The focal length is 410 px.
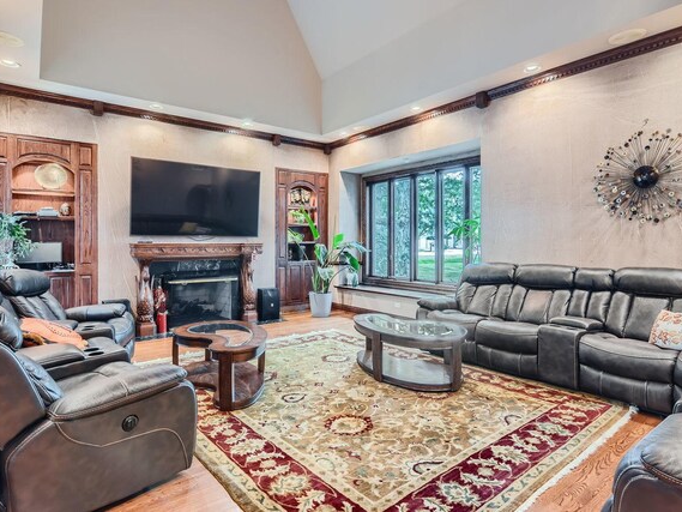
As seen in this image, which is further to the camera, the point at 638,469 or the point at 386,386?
the point at 386,386

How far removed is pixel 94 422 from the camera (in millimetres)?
1884

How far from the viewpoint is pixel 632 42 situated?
3986 mm

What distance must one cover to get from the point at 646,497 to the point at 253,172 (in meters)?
6.41

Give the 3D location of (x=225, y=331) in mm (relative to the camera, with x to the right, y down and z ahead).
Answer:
(-1084, 711, 3834)

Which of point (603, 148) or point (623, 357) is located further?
point (603, 148)

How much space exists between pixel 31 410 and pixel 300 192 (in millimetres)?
6237

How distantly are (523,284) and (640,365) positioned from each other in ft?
5.31

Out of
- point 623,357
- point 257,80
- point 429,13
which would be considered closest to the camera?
point 623,357

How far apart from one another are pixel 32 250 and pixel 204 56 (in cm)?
349

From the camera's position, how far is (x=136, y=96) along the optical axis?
5395mm

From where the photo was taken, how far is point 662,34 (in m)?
3.81

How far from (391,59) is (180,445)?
18.2 ft

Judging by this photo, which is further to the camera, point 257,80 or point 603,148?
point 257,80

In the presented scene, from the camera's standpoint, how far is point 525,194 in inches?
195

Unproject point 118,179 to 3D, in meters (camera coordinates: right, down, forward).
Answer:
(-3.13, -1.08, 5.71)

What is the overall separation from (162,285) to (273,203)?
232 centimetres

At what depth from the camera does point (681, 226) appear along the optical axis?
3.81 m

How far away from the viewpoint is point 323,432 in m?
2.79

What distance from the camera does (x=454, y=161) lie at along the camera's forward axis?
250 inches

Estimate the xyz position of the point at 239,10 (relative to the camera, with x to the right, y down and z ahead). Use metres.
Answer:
(-1.52, -3.67, 6.08)

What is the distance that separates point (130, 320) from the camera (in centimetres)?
424

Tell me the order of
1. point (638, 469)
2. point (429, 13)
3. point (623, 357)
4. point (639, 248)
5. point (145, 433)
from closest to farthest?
point (638, 469), point (145, 433), point (623, 357), point (639, 248), point (429, 13)
